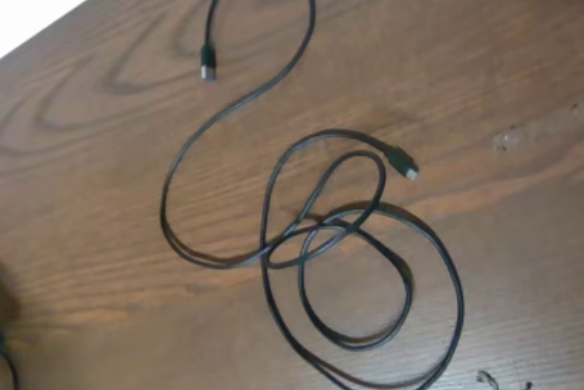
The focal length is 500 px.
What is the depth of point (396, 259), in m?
0.408
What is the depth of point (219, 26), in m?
0.474
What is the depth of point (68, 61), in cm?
55.6
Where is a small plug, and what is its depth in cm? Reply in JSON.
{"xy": [402, 161], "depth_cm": 40.2}
